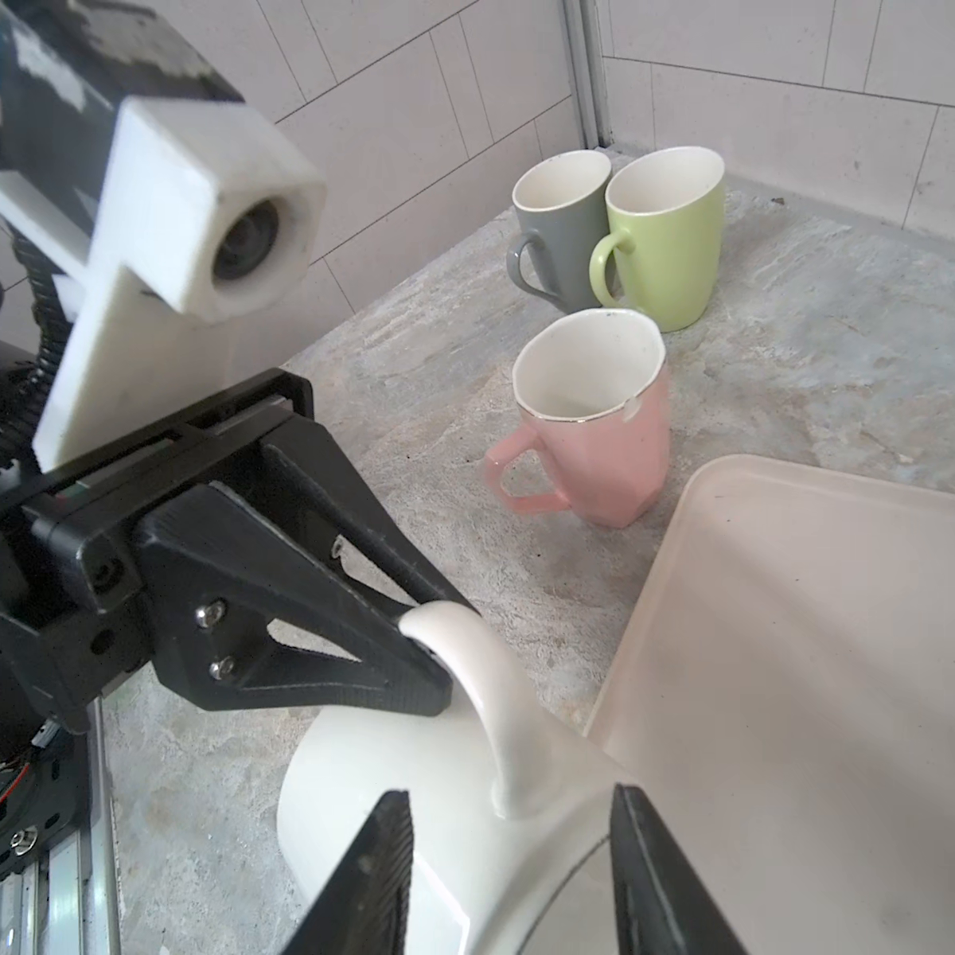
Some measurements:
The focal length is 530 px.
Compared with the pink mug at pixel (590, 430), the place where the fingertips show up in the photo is lower.
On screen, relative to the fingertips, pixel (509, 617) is higher.
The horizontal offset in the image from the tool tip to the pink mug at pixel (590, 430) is 3.9 centimeters to the right.
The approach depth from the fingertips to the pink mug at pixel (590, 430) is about 21.0 centimeters.
